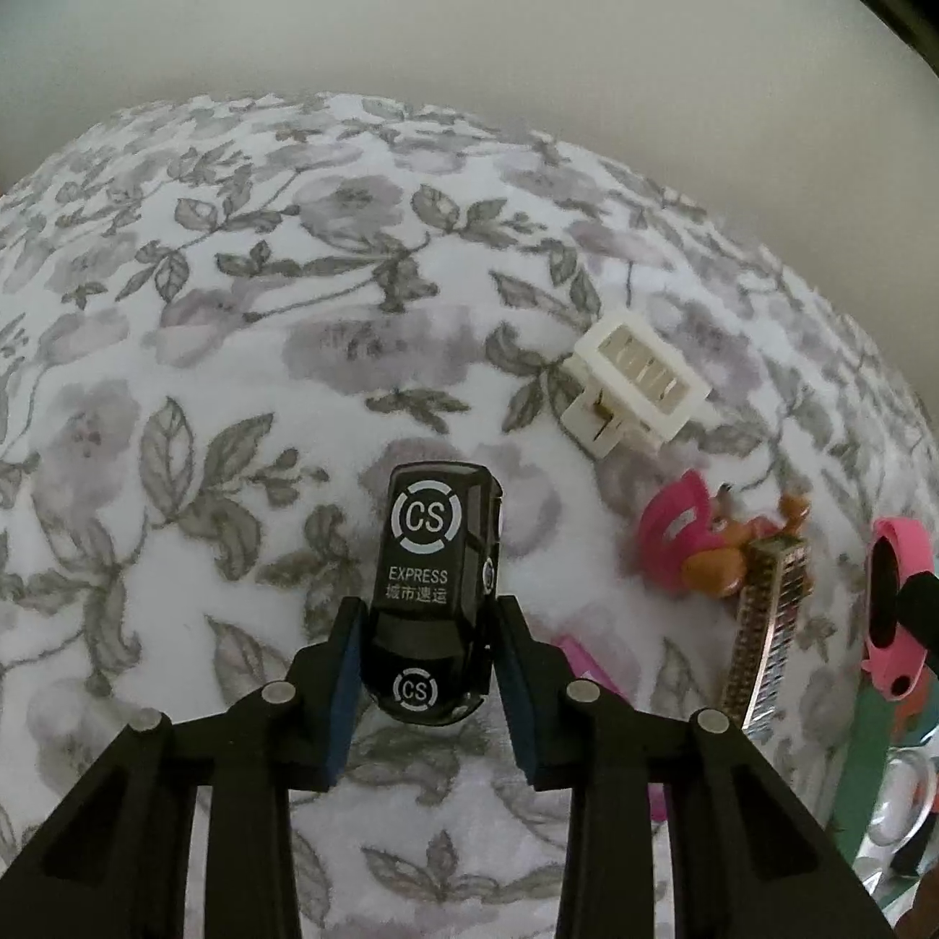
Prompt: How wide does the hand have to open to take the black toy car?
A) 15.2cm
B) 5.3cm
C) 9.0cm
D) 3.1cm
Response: D) 3.1cm

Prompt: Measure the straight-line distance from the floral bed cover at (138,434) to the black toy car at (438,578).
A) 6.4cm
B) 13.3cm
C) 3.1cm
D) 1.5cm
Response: B) 13.3cm

